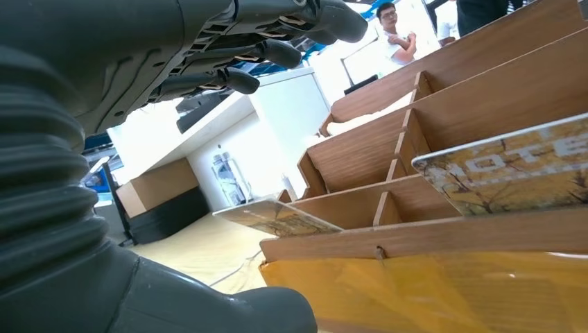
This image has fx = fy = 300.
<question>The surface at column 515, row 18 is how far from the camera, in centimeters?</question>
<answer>approximately 18.7 cm</answer>
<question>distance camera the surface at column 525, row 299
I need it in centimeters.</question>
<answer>approximately 11.1 cm</answer>
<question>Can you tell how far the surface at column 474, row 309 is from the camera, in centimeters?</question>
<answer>approximately 12.7 cm</answer>
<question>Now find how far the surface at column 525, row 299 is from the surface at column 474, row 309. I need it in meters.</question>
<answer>approximately 0.021 m</answer>
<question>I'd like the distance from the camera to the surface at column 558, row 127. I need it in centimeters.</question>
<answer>approximately 6.5 cm</answer>
